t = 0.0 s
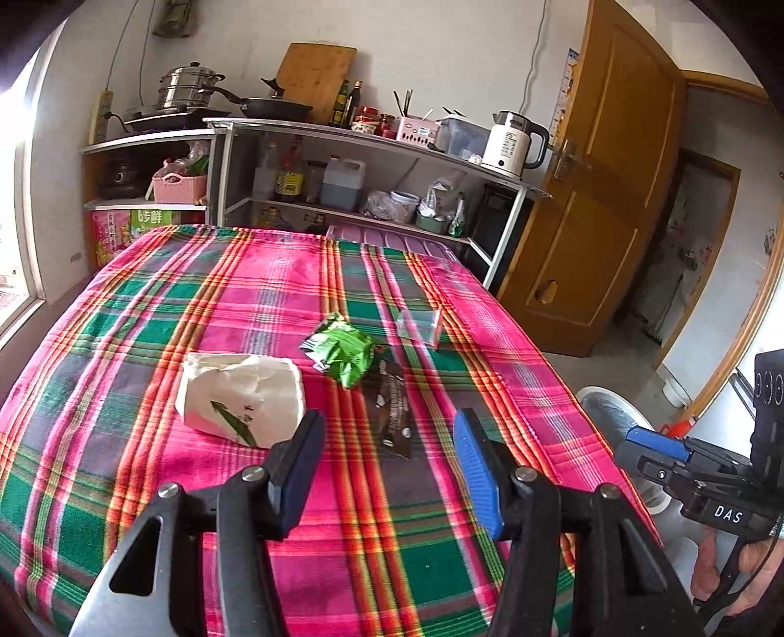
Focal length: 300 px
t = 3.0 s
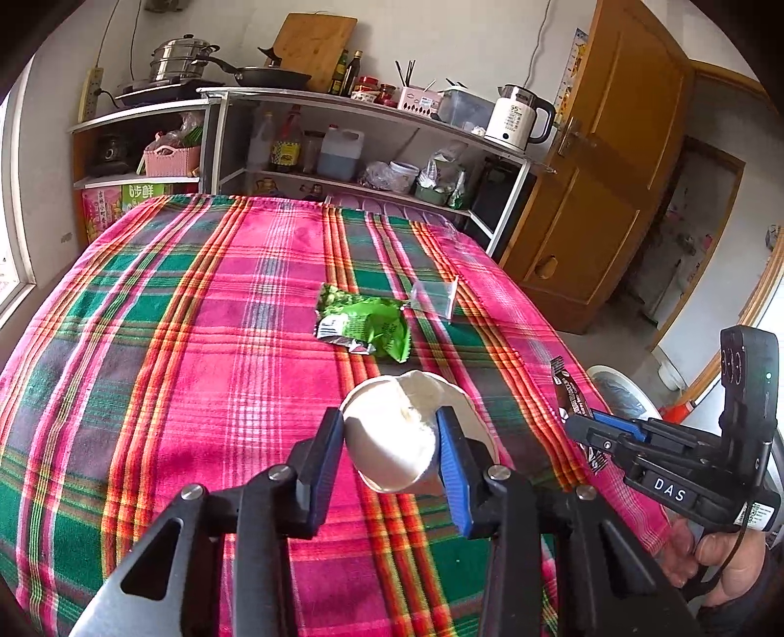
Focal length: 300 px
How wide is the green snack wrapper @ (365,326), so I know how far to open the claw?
1.8 in
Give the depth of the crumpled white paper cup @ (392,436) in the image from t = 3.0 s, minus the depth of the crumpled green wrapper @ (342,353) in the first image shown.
-5.1 in
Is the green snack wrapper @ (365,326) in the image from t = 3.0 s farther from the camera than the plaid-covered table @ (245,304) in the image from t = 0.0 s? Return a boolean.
false
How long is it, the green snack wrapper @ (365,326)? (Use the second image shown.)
2.9 in
